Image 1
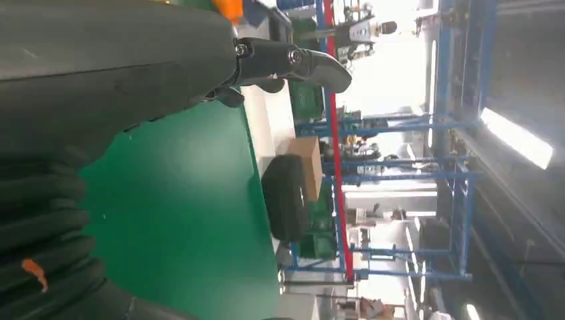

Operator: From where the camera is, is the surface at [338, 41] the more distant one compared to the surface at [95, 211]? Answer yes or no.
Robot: Yes
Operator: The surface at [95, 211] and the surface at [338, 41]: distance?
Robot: They're about 10.6 ft apart.
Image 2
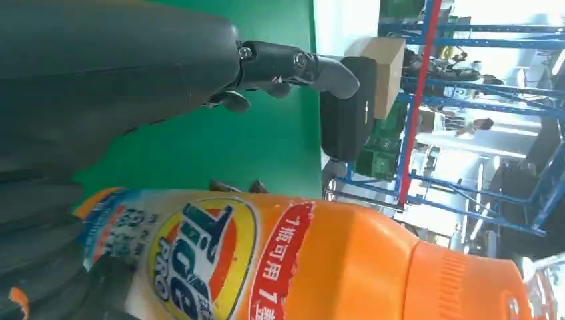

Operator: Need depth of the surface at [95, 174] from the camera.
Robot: Roughly 0.9 ft.
